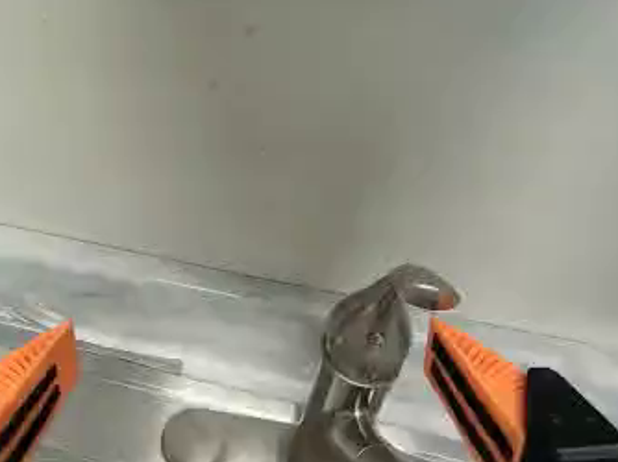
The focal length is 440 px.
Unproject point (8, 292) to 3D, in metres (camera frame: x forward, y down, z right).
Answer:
(0.394, 0.061, -0.293)

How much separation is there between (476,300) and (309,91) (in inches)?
8.61

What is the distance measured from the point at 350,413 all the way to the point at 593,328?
9.13 inches

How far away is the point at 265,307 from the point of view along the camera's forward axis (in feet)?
1.244

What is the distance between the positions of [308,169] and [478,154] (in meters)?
0.109

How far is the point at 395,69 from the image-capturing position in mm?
269

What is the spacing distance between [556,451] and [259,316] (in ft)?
0.949

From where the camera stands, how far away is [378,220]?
1.108 feet

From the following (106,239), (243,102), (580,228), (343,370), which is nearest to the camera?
(343,370)

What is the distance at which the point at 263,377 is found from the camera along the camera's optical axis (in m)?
0.414

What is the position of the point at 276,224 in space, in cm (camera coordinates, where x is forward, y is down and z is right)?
(34.9, -0.5, -2.7)

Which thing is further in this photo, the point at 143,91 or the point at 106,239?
the point at 106,239

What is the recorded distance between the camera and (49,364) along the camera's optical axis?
0.476ft

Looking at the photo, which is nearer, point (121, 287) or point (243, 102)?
point (243, 102)

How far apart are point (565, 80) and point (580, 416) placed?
0.205 meters

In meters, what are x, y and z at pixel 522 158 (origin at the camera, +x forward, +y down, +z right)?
(0.297, -0.046, 0.132)

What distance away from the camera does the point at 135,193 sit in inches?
13.53

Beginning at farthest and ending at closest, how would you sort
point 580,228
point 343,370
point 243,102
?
1. point 580,228
2. point 243,102
3. point 343,370

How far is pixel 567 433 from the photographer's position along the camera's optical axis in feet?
0.392

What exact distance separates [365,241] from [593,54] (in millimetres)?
176

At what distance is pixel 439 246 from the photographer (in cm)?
34.7

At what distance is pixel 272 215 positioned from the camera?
344 millimetres

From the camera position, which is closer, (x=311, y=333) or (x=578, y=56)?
(x=578, y=56)
